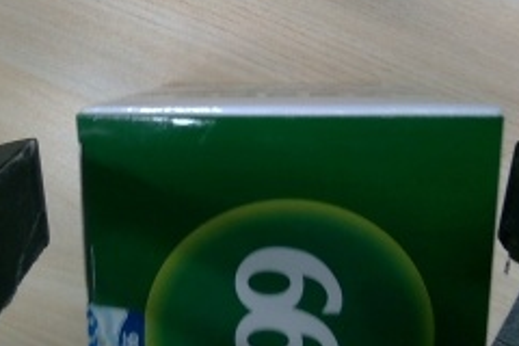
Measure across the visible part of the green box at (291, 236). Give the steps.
Actual size ≈ 7.4 cm
Edges: (85, 236), (491, 236)
Size in the image = 491 - 85 = 406 px
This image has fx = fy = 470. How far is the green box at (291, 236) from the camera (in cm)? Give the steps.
Depth = focal length * actual size / size in the image = 470 * 7.4 / 406 = 8.6 cm
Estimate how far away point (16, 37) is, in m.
0.16
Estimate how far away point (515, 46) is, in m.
0.15
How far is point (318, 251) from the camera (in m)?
0.09
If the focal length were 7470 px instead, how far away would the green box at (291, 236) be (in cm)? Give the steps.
Depth = focal length * actual size / size in the image = 7470 * 7.4 / 406 = 136.2 cm
